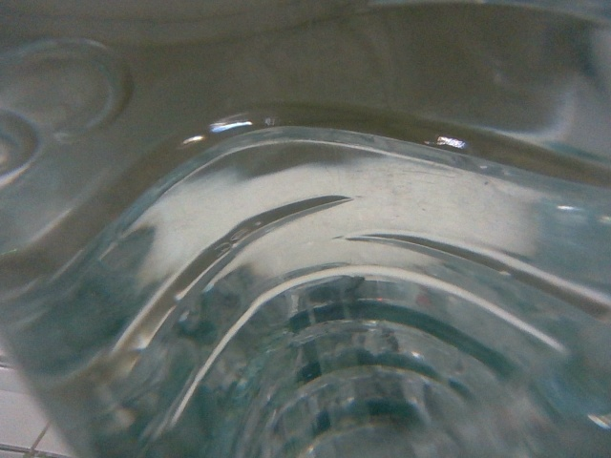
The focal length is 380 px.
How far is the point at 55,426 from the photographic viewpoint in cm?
17.5

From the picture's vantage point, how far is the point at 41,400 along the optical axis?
0.18 m

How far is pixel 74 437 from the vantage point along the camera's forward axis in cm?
16.7
